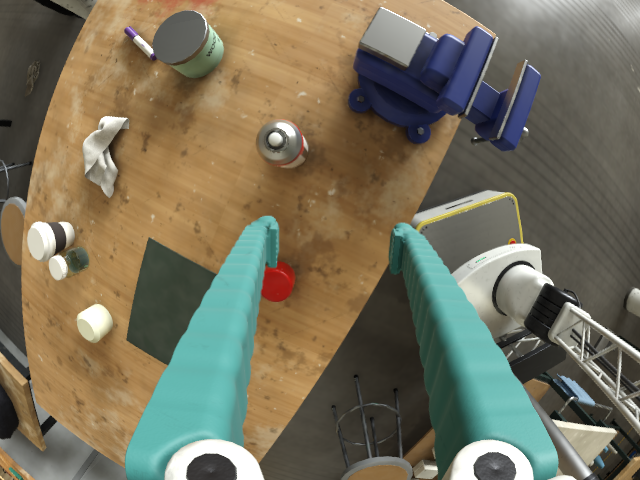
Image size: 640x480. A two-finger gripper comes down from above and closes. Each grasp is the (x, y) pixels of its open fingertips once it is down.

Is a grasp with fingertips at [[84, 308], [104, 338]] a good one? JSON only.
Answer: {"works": true}

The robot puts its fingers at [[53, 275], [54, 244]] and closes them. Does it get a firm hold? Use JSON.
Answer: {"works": false, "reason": "slips"}

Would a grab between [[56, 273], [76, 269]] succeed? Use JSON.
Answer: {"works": true}

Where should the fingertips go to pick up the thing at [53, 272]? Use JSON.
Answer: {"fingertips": [[64, 248], [65, 282]]}

